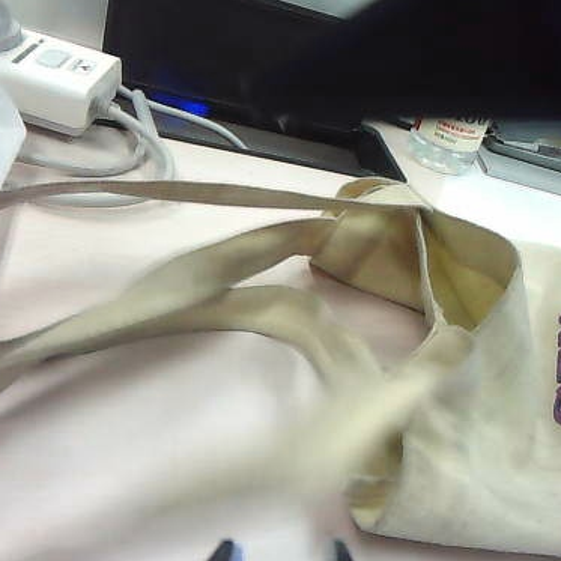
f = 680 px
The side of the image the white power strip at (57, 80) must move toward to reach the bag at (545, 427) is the right.
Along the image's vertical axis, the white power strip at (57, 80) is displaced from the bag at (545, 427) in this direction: up.
